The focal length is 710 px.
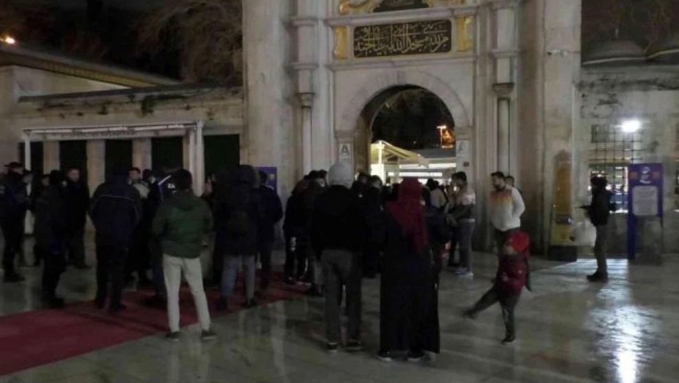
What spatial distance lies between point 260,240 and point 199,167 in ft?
21.0

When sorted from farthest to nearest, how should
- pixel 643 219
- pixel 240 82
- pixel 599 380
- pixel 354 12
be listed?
pixel 240 82
pixel 354 12
pixel 643 219
pixel 599 380

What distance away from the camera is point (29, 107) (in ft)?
57.7

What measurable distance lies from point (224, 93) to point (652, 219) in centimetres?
886

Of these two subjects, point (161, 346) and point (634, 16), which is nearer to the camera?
point (161, 346)

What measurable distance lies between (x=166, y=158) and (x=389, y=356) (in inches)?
433

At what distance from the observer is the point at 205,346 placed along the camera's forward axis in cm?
651

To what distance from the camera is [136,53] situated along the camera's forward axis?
1431 inches

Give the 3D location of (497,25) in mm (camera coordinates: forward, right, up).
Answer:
(13302, 2948, 3082)

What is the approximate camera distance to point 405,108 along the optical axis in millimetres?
33778

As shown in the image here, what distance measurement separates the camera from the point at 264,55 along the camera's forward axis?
48.3ft

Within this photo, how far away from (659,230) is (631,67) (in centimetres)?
339

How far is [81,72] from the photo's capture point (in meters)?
19.6

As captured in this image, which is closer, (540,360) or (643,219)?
(540,360)

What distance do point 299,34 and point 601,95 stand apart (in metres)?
6.08

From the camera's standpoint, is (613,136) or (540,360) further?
(613,136)

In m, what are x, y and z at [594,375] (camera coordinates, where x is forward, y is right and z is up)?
(5.66, 2.03, -1.46)

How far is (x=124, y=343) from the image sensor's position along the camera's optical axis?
6620 mm

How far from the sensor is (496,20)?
13.4m

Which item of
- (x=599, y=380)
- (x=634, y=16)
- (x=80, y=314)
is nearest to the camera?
(x=599, y=380)

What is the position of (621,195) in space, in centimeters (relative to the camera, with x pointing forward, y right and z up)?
(1384, 546, -7)

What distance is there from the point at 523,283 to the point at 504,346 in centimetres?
61

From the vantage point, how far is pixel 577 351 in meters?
6.40
